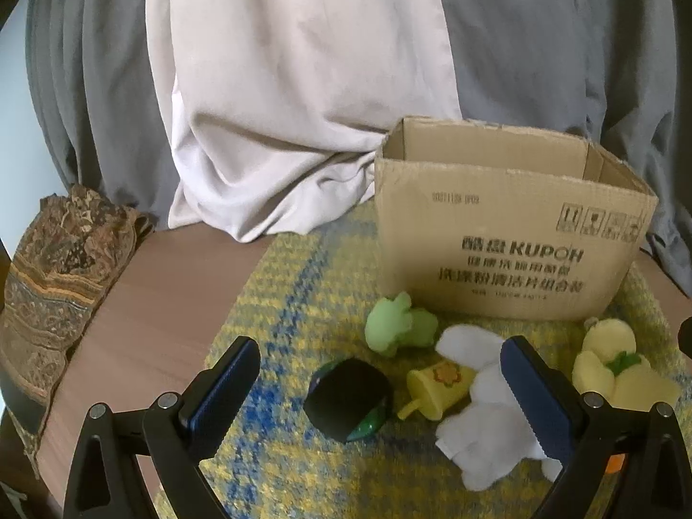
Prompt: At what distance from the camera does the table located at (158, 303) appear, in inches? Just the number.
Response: 12.4

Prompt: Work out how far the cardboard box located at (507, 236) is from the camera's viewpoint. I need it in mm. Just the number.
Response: 204

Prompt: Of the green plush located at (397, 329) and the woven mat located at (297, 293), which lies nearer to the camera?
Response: green plush

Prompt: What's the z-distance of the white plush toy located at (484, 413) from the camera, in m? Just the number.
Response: 0.148

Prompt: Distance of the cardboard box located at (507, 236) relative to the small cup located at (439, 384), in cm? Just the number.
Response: 11.7

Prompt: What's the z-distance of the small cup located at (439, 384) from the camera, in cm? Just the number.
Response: 18.7

